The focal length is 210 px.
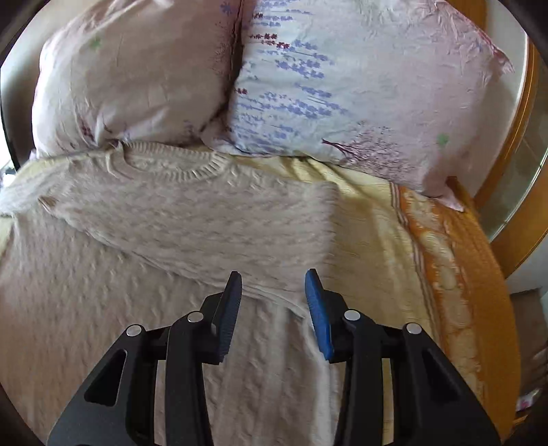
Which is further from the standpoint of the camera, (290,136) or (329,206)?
(290,136)

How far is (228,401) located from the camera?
0.313 feet

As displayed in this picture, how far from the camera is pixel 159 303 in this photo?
0.135 meters

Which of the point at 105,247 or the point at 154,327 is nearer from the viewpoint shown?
the point at 154,327

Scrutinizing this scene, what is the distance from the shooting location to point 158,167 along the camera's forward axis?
25.4cm

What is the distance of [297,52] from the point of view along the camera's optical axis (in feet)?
0.629

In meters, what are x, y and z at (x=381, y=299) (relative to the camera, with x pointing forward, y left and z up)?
(0.168, -0.100, -0.071)

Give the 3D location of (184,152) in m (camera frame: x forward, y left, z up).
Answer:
(0.280, 0.131, 0.103)

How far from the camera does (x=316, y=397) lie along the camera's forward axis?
0.334 ft

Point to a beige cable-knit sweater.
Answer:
(192, 220)

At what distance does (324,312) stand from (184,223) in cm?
16.2

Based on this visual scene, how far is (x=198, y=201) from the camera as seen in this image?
0.713 ft

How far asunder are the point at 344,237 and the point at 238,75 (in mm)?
267

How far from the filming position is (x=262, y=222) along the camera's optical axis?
0.205 m

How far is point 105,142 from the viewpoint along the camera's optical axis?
267 mm

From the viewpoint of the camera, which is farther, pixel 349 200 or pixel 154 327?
pixel 349 200

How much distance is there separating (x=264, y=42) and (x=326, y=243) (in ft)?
0.858

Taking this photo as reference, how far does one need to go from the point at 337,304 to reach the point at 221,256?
117 mm
